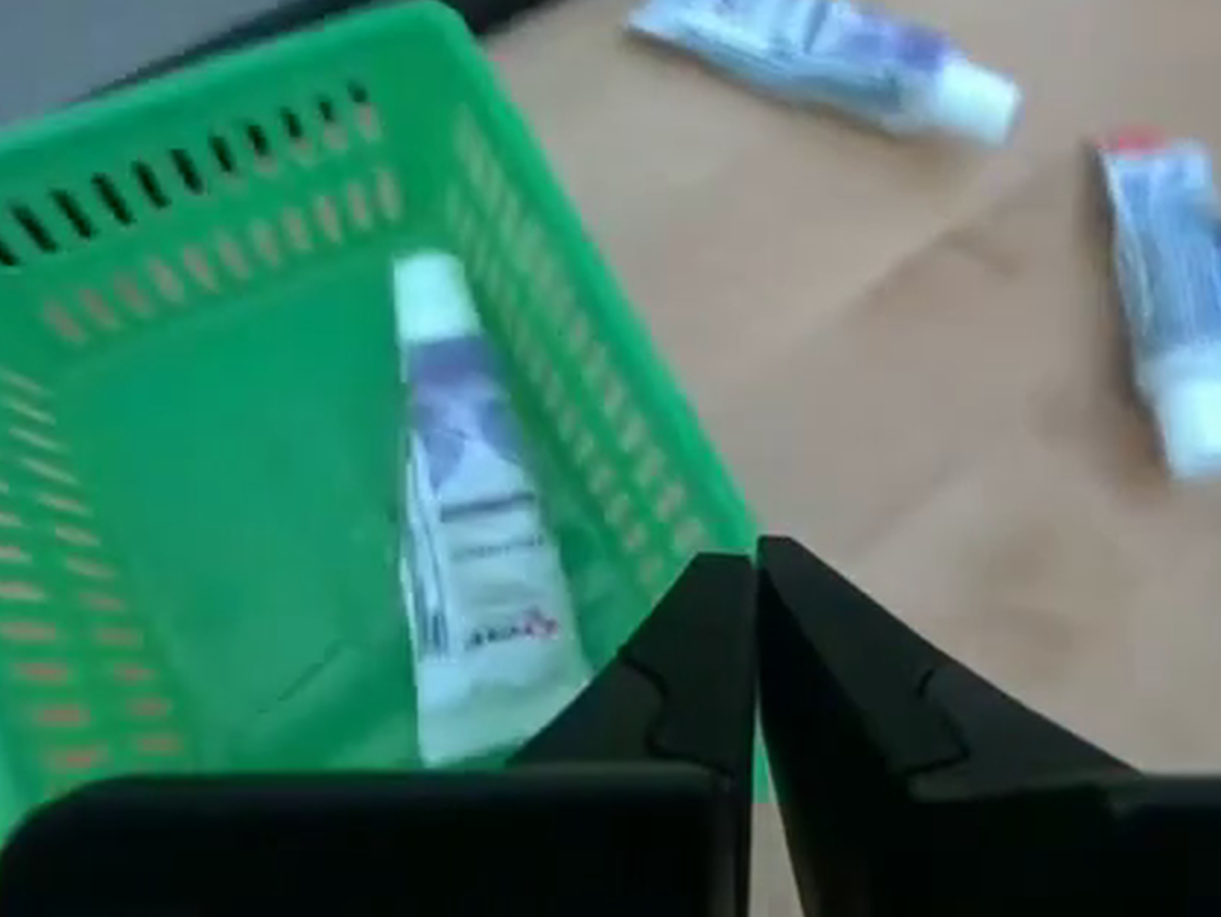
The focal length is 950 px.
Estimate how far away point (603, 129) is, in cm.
24.0
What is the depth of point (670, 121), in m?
0.244
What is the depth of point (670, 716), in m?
0.065
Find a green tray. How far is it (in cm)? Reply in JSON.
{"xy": [97, 281], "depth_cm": 18.5}
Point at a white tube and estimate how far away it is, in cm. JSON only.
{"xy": [784, 33], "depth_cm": 24.3}
